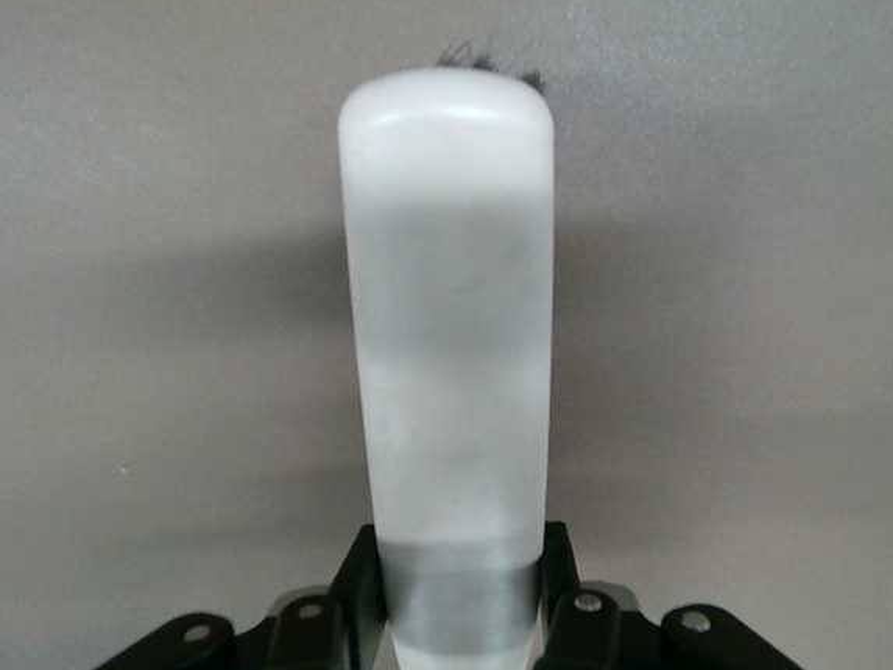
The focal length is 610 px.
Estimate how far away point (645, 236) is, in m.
0.173
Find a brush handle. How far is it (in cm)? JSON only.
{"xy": [444, 147], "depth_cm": 10.7}
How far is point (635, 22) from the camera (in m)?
0.157
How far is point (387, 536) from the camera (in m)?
0.135
